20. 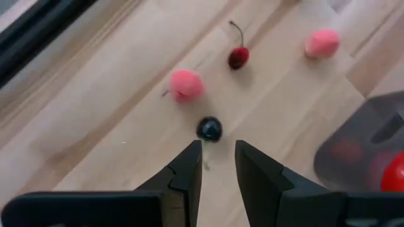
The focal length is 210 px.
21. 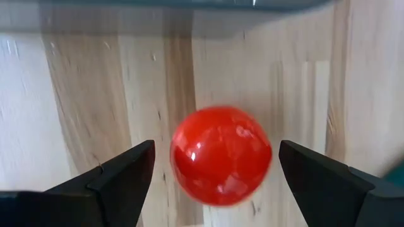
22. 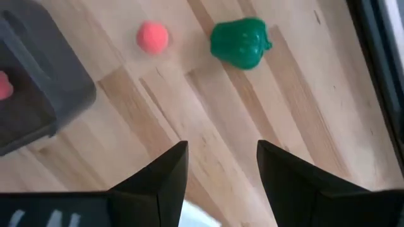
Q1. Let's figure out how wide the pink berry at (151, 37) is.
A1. Maybe 3.2 centimeters.

